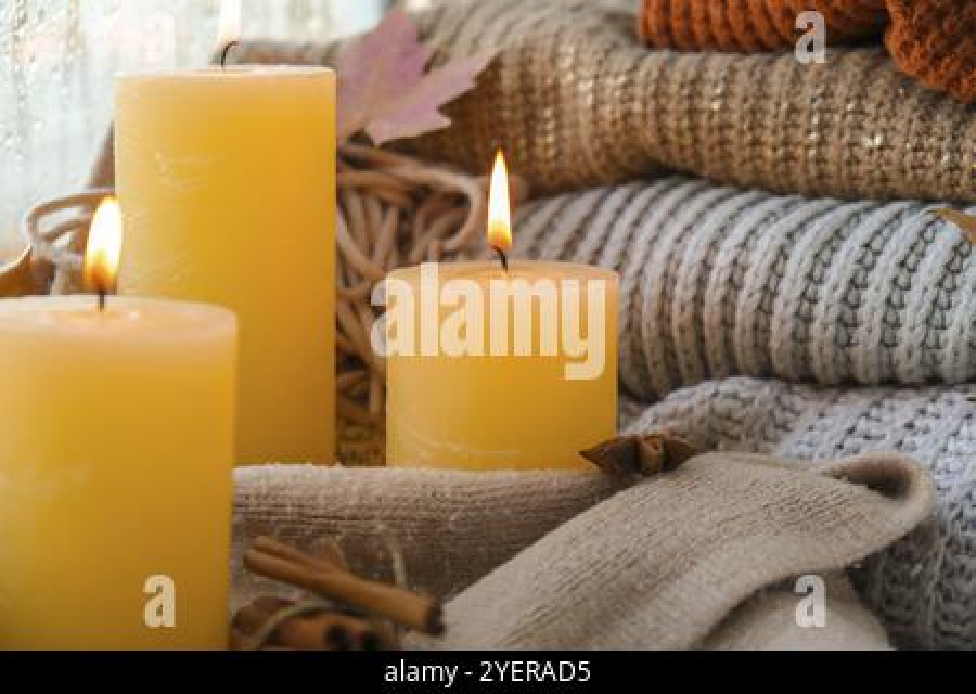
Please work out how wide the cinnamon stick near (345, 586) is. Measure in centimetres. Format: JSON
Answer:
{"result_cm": 0.9}
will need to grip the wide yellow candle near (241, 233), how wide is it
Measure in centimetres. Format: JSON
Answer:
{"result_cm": 7.5}
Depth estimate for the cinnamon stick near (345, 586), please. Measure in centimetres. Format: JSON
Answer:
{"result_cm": 76.7}
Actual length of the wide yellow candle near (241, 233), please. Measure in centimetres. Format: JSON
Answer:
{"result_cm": 13.8}
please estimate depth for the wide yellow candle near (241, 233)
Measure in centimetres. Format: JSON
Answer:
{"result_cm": 90.7}
